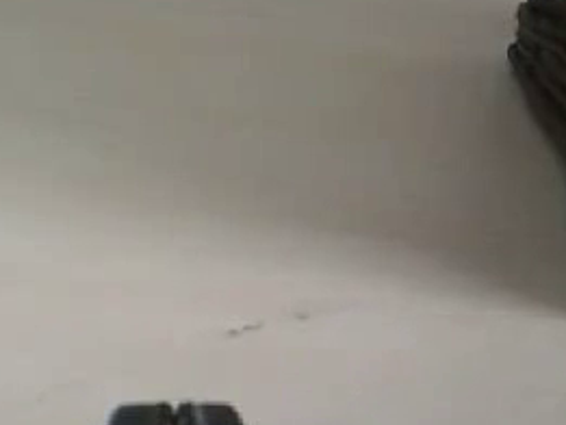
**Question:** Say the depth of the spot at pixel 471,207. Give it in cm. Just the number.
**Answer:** 46.8

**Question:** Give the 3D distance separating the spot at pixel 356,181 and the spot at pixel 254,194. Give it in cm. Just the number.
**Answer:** 4.8

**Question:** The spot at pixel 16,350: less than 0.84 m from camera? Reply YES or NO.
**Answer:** YES.

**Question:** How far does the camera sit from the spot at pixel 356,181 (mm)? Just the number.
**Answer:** 473

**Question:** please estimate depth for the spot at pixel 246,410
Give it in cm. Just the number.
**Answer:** 35.4

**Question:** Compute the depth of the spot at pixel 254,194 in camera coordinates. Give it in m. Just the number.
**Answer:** 0.455

